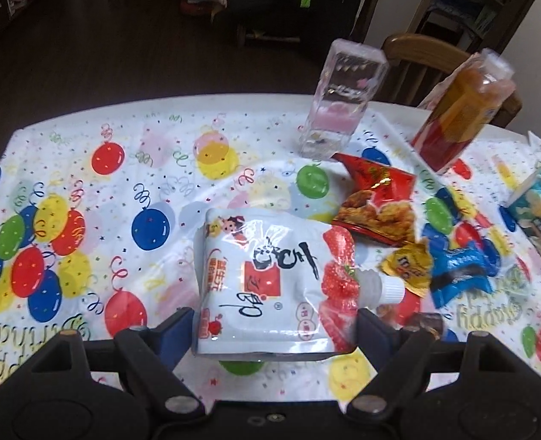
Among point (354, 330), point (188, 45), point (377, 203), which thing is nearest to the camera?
point (354, 330)

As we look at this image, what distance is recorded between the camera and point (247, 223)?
0.488 feet

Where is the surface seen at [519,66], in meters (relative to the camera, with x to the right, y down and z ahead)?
(0.880, -0.569, 0.779)

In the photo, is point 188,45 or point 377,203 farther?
point 188,45

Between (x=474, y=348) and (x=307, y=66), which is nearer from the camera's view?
(x=474, y=348)

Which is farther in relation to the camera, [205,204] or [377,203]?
[205,204]

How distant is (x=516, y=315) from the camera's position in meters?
0.306

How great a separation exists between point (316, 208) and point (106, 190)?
0.226 m

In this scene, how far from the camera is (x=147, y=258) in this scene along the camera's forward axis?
0.915 feet

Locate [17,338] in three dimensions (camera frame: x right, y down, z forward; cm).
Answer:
(-23.9, 10.7, 21.3)

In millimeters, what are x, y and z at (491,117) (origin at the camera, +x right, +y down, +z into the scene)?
(264, -129, 303)

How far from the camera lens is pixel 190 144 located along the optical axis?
1.167ft

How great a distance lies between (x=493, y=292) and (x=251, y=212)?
0.344m

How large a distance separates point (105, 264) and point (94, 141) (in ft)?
0.547

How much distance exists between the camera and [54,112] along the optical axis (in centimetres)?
129.9

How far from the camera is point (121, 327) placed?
0.797 ft

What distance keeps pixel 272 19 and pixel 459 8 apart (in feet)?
8.338

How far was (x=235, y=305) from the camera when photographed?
5.10 inches

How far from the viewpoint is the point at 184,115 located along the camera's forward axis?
1.245ft

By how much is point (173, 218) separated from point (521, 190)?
47.6 cm

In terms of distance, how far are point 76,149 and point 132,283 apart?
19.4 centimetres

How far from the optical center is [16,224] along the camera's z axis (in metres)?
0.269

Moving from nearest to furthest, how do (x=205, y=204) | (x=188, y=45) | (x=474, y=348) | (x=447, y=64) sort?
(x=474, y=348)
(x=205, y=204)
(x=447, y=64)
(x=188, y=45)
